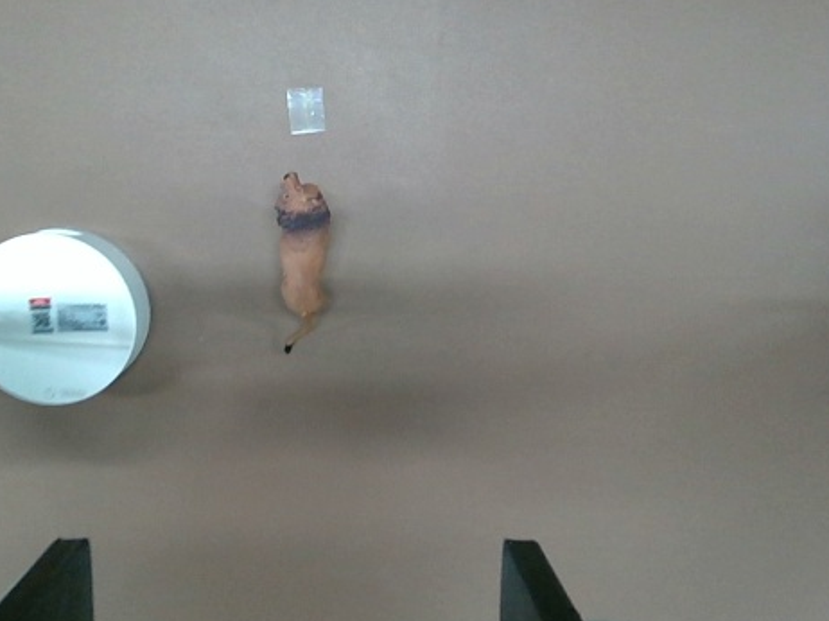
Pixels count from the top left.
* **the small shiny square marker vertical offset from gripper line, tool frame:** up 16.4 centimeters
